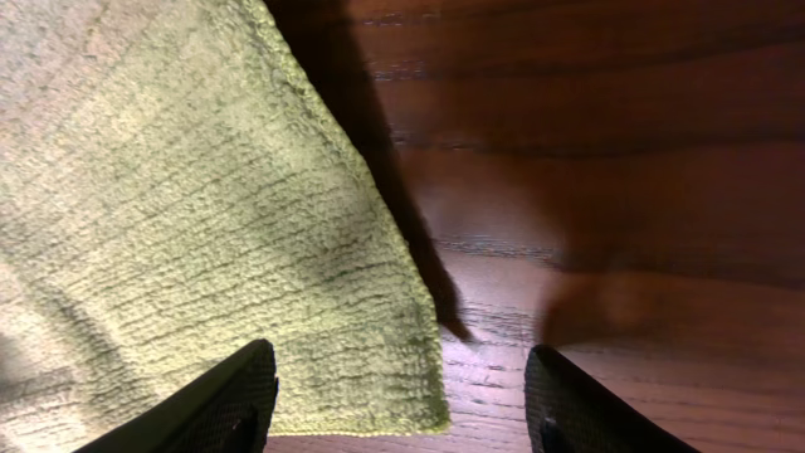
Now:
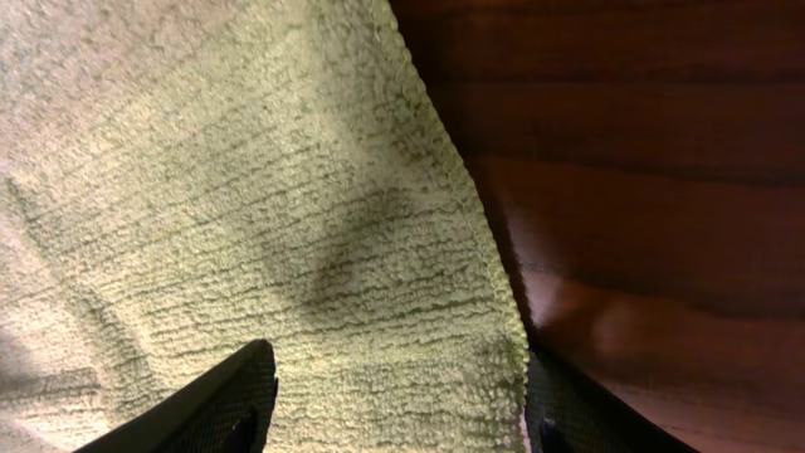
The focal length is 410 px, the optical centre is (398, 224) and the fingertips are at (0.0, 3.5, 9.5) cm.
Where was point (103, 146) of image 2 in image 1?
[57, 153]
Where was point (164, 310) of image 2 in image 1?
[128, 302]
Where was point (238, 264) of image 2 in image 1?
[187, 251]
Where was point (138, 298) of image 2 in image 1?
[104, 294]
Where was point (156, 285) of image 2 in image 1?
[119, 279]
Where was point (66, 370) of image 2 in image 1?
[44, 372]
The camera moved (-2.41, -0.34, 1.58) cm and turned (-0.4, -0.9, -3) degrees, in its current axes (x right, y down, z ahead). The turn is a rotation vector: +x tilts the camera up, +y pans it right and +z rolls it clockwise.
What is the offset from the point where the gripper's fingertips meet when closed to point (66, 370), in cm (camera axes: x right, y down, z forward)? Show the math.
Same point in image 1: (44, 372)
Lens distortion: small
Corrected for the turn = (44, 372) rotated by (0.4, 0.9, 3) degrees = (49, 349)
Shift in y = 349 - 370 = -21 px
Pixels from centre = 349 - 224 = 125 px
Depth = (focal length × move down - pixels from centre × move ahead) / shift = (410 × (-0.34) - 125 × 1.58) / (-21) = (-139.4 - 197.5) / (-21) = -336.9 / (-21) = 16.0 cm
Right of the camera ≈ -13.2 cm
Down from the camera ≈ 5.8 cm
From the fingertips = (right, down, depth) - fingertips = (-13.2, 5.8, 16.0) - (0.0, 3.5, 9.5) = (-13.2, 2.3, 6.5) cm
Between the fingers? no
